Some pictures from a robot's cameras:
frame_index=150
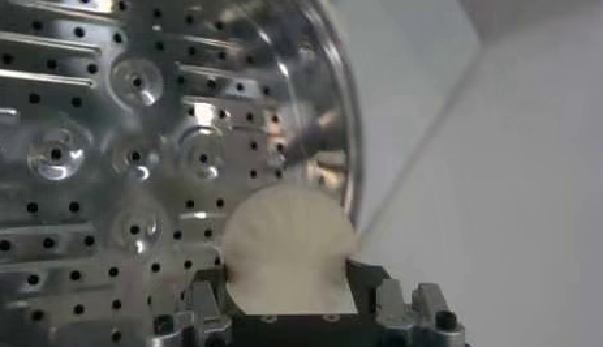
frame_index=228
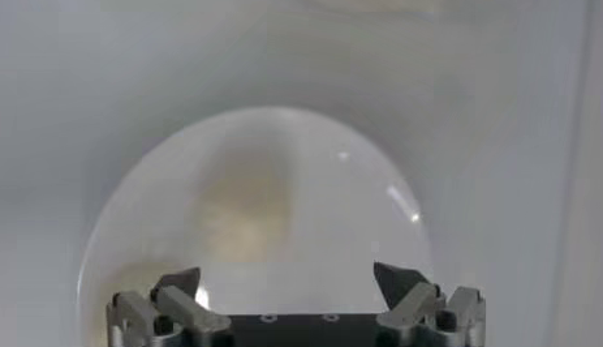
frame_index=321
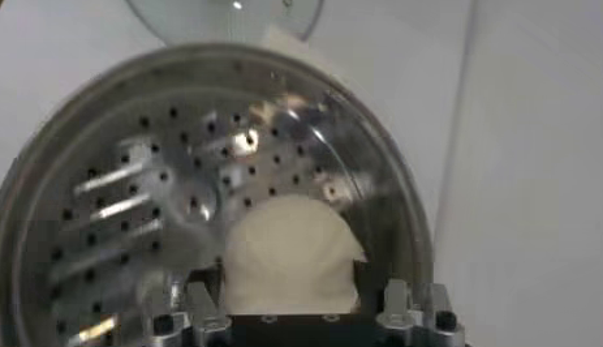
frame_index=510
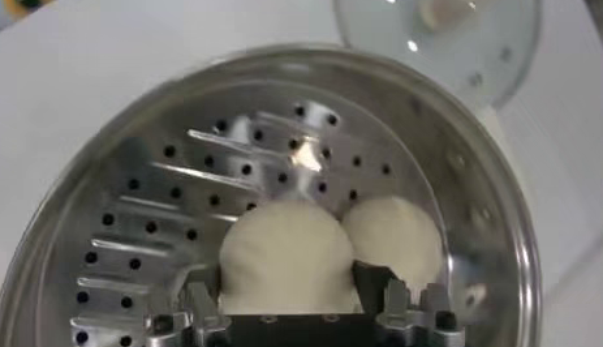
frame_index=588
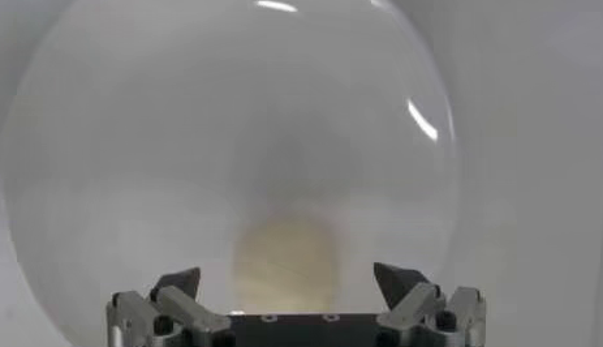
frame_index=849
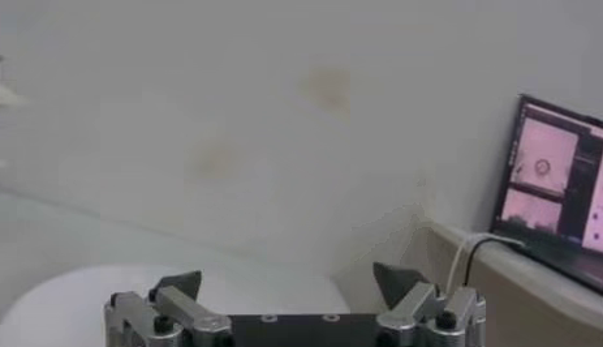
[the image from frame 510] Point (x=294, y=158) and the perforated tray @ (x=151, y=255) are 10.9cm apart.
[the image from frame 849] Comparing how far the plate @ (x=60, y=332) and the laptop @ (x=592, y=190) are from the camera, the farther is the laptop.
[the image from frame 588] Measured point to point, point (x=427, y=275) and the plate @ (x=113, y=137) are 26.0cm apart.
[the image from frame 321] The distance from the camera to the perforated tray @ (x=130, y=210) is 31.4cm.
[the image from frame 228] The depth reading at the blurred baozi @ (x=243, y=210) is 37.2cm.
